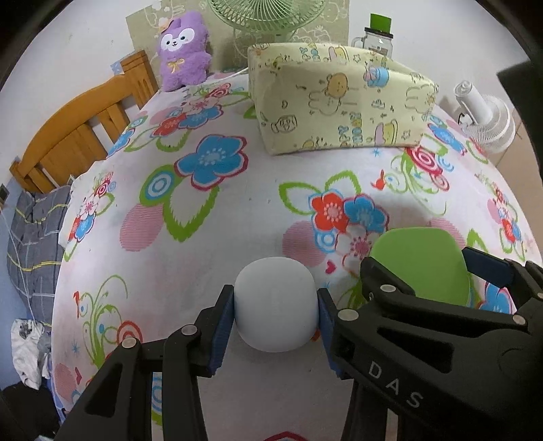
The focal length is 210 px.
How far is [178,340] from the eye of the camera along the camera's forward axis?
0.219 ft

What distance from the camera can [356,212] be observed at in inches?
6.54

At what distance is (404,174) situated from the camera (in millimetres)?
185

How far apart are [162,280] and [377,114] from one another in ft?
0.812

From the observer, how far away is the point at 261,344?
0.322 feet

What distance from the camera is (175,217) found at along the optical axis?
17.5 cm

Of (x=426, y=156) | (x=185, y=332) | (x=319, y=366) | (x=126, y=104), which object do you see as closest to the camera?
(x=185, y=332)

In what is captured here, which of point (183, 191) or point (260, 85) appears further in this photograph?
point (183, 191)

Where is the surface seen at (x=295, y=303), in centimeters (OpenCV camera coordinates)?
(1.1, 3.4, 10.4)

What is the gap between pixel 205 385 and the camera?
0.107 m

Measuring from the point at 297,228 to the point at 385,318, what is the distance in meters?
0.106

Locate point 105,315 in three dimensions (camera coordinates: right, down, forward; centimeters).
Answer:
(-15.1, 7.0, 13.0)

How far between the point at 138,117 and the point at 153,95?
7.07 inches

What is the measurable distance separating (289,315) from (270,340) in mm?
16

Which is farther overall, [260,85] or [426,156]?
[426,156]

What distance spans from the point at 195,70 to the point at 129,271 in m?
0.465

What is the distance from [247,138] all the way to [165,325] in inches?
8.27

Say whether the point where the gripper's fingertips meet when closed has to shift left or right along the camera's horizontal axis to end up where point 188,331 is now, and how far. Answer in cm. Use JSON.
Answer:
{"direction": "left", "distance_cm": 3.4}

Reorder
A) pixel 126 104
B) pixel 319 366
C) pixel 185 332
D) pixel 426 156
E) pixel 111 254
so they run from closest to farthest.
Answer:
pixel 185 332 < pixel 319 366 < pixel 111 254 < pixel 426 156 < pixel 126 104

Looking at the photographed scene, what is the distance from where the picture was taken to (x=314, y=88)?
0.446ft

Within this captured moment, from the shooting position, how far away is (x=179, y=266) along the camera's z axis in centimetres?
15.2

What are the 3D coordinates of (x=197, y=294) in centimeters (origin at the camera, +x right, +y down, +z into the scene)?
(-5.6, 4.2, 14.0)

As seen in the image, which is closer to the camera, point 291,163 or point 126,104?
point 291,163

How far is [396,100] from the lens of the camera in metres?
0.145

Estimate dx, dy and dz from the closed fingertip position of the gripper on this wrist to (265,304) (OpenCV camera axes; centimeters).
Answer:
(-0.4, 0.0, -2.7)

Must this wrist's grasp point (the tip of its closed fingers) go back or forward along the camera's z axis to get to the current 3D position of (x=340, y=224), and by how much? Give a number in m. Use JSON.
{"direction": "forward", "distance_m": 0.031}

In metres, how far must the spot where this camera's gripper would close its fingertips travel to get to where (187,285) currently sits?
0.066
